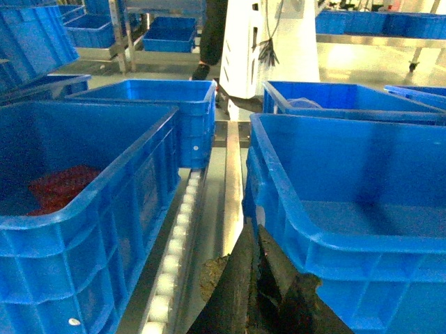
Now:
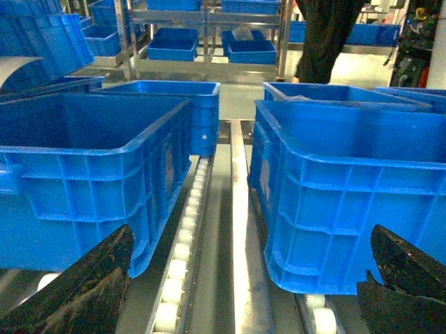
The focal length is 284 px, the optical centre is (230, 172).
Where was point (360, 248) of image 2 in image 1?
out of view
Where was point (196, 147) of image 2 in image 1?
[186, 160]
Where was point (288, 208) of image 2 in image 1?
hidden
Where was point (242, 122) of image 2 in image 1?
[239, 123]
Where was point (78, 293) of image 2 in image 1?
on the gripper
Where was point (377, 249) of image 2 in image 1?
on the gripper
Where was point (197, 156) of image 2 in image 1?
[188, 170]
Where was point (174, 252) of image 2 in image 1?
[151, 308]
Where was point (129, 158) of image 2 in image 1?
[74, 223]
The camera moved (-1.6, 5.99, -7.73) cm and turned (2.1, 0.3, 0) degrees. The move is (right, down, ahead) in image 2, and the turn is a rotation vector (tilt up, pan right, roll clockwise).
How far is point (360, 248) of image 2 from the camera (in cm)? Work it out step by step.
In image 1: out of view, so can't triangulate
Estimated depth ~ 28.7 cm
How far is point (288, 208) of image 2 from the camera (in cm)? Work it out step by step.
In image 1: hidden, so can't triangulate
Estimated depth ~ 29.0 cm
